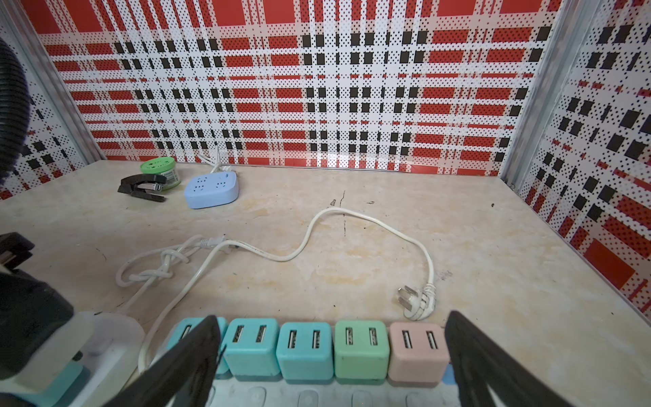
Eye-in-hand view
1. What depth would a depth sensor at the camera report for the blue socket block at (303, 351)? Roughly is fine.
16 cm
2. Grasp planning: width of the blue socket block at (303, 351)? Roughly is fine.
4 cm
